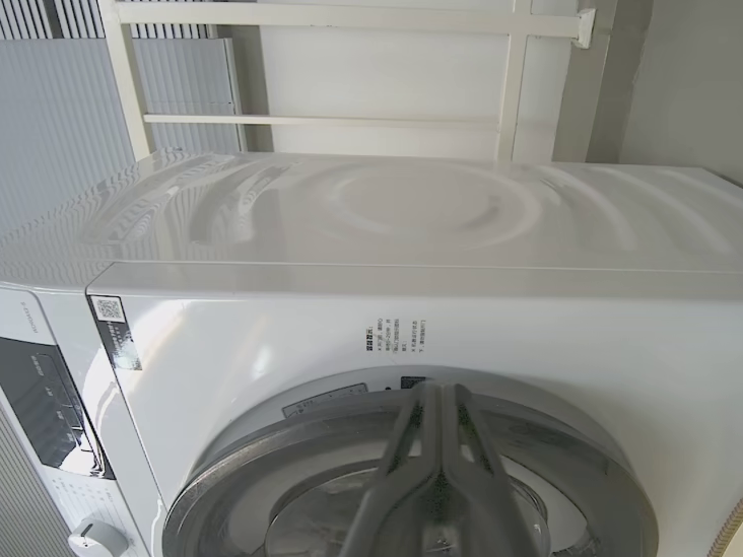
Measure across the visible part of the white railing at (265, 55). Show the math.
Actual span ≈ 72.7 cm
Edge pixels: (110, 55), (525, 55)
Apparent span = 525 - 110 = 415 px
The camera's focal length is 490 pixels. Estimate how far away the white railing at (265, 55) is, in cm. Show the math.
Distance from the camera = focal length * actual span / apparent span = 490 * 72.7 / 415 = 85.8 cm
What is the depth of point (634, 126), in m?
0.88
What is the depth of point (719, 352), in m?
0.37
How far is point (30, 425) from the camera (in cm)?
41.6
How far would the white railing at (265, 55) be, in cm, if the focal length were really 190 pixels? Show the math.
Distance from the camera = focal length * actual span / apparent span = 190 * 72.7 / 415 = 33.3 cm
